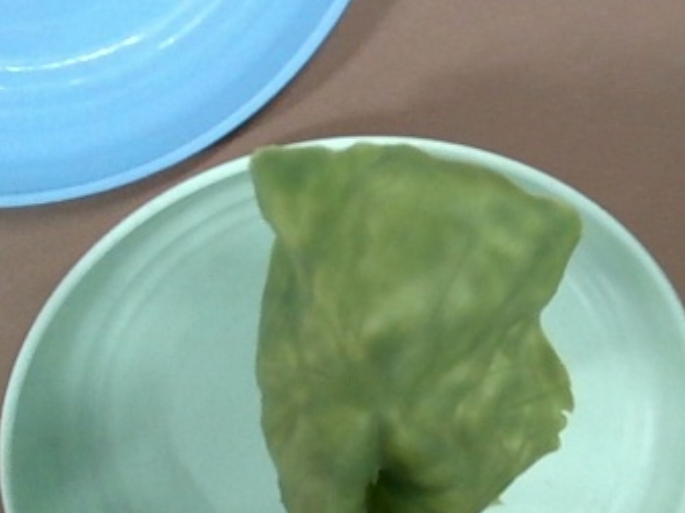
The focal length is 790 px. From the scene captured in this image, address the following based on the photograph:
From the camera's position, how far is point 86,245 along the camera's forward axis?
0.22 meters

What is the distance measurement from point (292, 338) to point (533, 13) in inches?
5.05

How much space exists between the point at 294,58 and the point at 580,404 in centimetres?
12.8

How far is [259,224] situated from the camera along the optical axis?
209mm

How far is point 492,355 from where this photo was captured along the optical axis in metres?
0.12

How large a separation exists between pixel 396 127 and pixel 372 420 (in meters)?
0.11

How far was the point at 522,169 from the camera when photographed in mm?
191

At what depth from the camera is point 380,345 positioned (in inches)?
4.62

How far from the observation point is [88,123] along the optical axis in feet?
0.64

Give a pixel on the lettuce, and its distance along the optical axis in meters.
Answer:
(406,377), 0.119 meters

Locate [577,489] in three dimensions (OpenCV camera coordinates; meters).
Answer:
(0.073, 0.073, 0.237)

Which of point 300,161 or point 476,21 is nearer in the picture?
point 300,161

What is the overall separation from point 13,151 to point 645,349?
6.72 inches

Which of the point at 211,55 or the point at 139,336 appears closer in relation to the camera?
the point at 211,55

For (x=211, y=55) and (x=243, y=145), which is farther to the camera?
(x=243, y=145)

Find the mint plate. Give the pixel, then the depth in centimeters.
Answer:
(125, 459), 23.2 centimeters

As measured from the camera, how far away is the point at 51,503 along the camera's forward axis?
22.2 cm

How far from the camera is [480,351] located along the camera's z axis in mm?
122

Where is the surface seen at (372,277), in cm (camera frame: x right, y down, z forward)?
(0.5, 0.3, 11.9)
